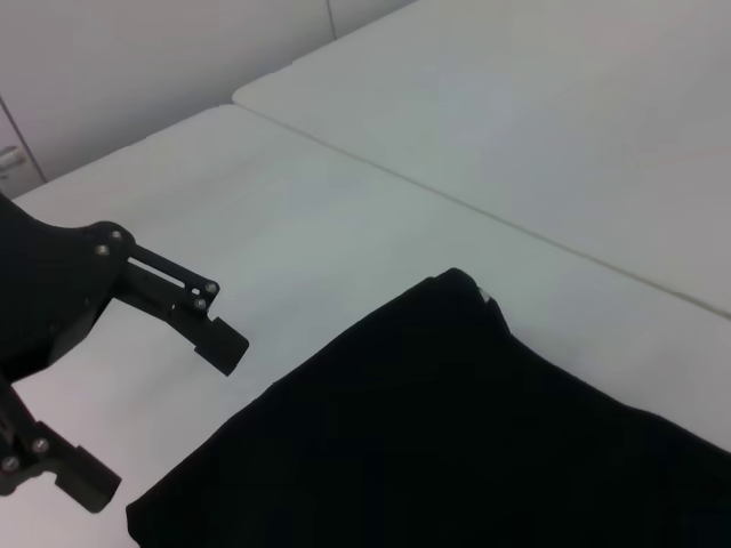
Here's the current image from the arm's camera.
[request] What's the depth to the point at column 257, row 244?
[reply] About 0.536m
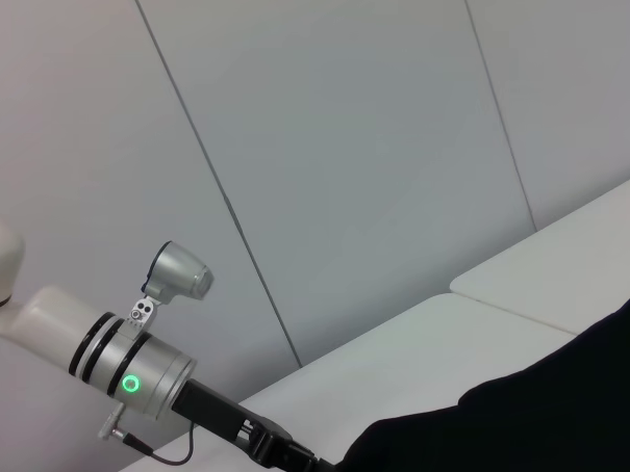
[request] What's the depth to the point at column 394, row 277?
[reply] About 0.848m
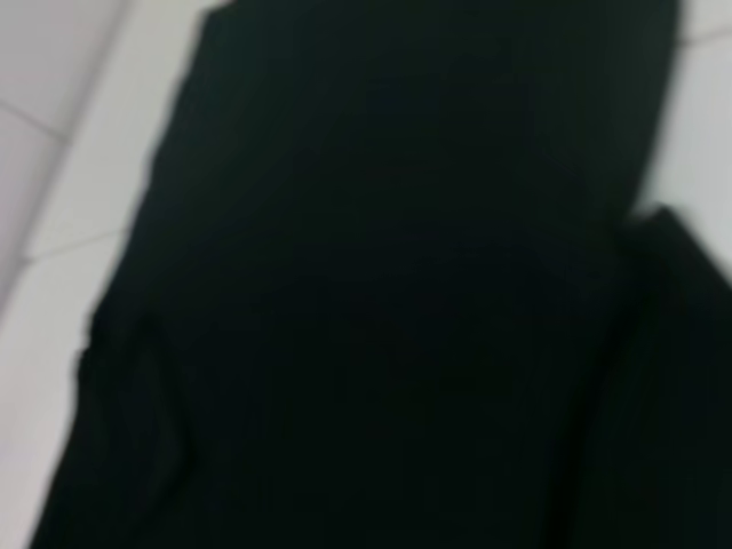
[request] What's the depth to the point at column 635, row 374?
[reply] About 0.297m
